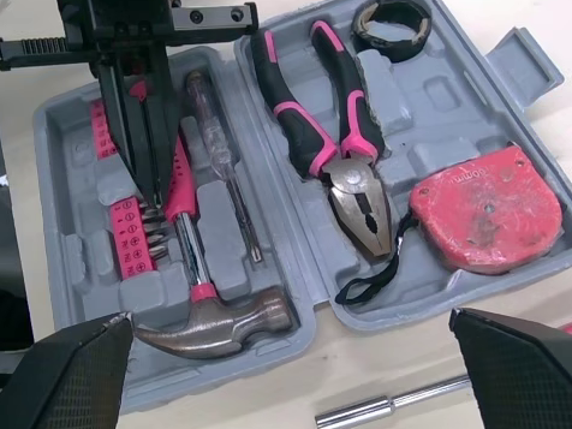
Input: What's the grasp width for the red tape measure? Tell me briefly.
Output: Around 5.8 cm, I'd say.
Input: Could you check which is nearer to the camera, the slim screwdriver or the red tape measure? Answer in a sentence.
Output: Pretty sure it's the red tape measure.
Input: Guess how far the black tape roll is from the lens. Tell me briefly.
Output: 27.4 cm from the camera.
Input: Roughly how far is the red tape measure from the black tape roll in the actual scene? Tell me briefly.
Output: approx 14.4 cm
